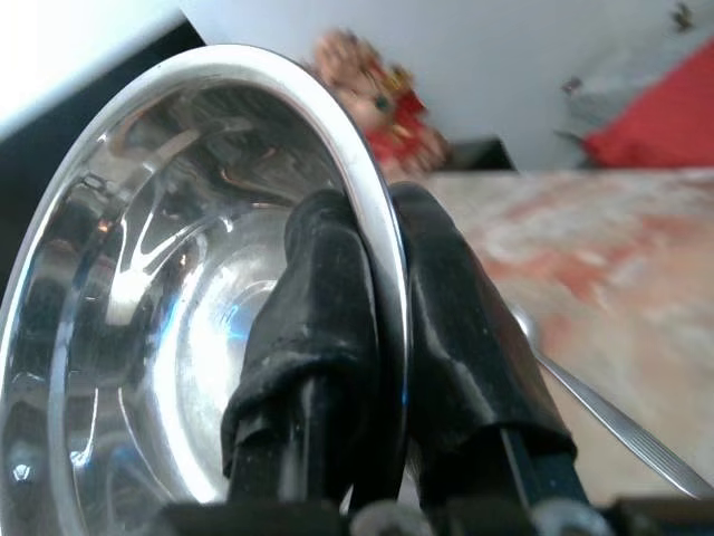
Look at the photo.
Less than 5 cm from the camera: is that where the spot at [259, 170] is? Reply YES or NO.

NO

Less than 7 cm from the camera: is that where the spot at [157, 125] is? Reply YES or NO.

NO

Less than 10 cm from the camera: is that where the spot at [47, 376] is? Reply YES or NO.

NO

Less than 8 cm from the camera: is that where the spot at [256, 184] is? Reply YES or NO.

NO

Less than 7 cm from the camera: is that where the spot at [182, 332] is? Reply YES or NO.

NO

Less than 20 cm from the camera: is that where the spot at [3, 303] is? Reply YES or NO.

YES

